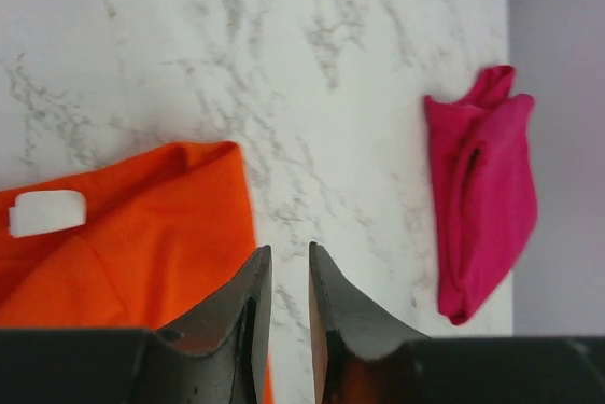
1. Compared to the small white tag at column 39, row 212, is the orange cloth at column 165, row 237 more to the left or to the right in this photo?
Right
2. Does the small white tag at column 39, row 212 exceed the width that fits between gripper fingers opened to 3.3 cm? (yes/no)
No
